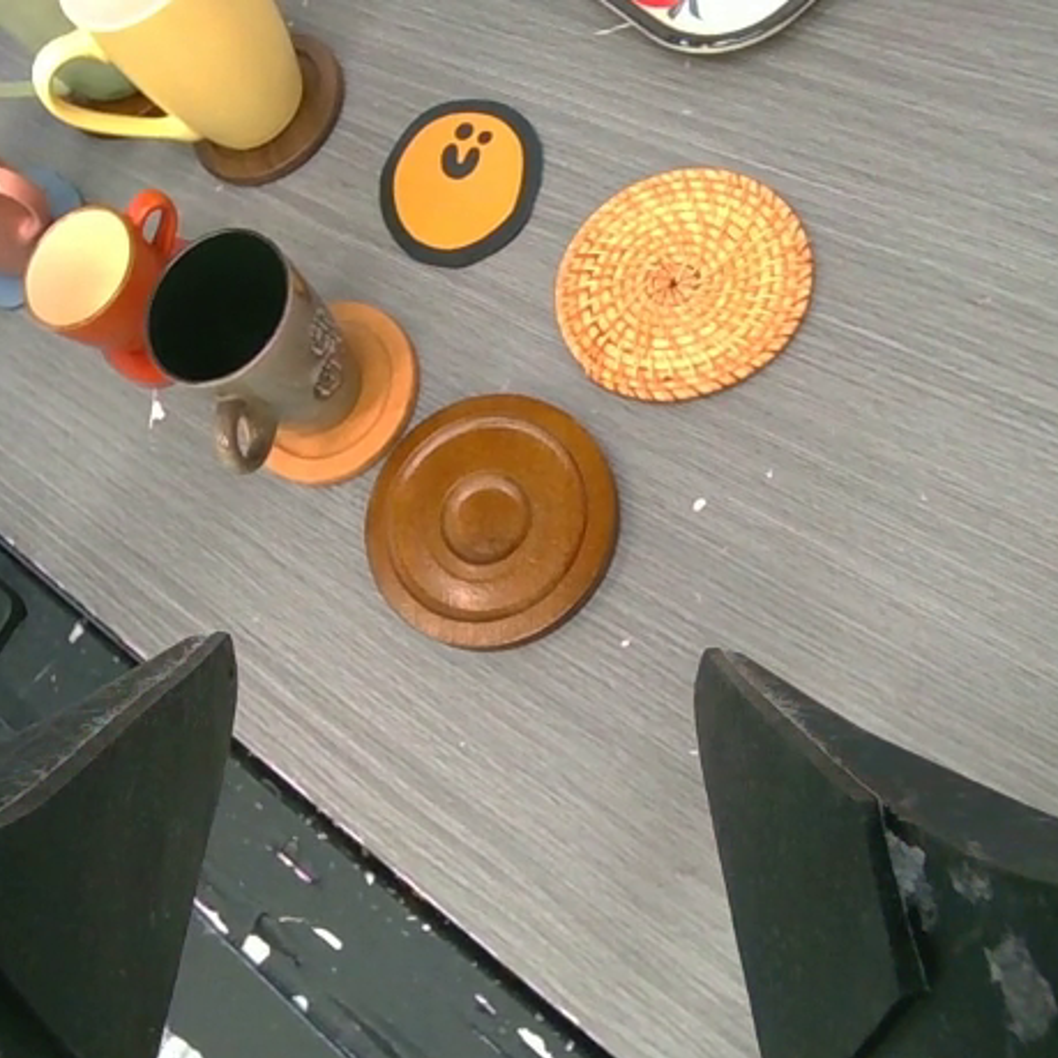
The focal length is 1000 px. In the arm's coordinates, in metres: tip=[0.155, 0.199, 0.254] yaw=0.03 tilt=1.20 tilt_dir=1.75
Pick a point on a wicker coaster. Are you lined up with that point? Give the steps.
Wicker coaster: pixel (683, 270)
Going straight down, the gripper lands at: (702, 782)
Error right in the image ≈ 0.007 m
Error up in the image ≈ 0.210 m
Image right, in the arm's axes = (cos(yaw), sin(yaw)) = (cos(0.03), sin(0.03)) = (1.000, 0.030)
Image up, in the arm's axes = (-sin(yaw), cos(yaw)) = (-0.030, 1.000)
Move = error right × image right + error up × image up = 0.007 × (1.000, 0.030) + 0.210 × (-0.030, 1.000) = (0.001, 0.210) m
New position = tip + move = (0.155, 0.199) + (0.001, 0.210) = (0.156, 0.409) m
Distance to move = √(0.001² + 0.210²) = 0.210 m
Lined up (within 0.02 m)? 0.210 ≥ 0.02, so no
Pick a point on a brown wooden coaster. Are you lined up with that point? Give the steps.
Brown wooden coaster: pixel (494, 501)
Going straight down, the gripper lands at: (702, 782)
Error right in the image ≈ -0.078 m
Error up in the image ≈ 0.116 m
Image right, in the arm's axes = (cos(yaw), sin(yaw)) = (cos(0.03), sin(0.03)) = (1.000, 0.030)
Image up, in the arm's axes = (-sin(yaw), cos(yaw)) = (-0.030, 1.000)
Move = error right × image right + error up × image up = -0.078 × (1.000, 0.030) + 0.116 × (-0.030, 1.000) = (-0.081, 0.114) m
New position = tip + move = (0.155, 0.199) + (-0.081, 0.114) = (0.074, 0.313) m
Distance to move = √((-0.081)² + 0.114²) = 0.140 m
Lined up (within 0.02 m)? 0.140 ≥ 0.02, so no
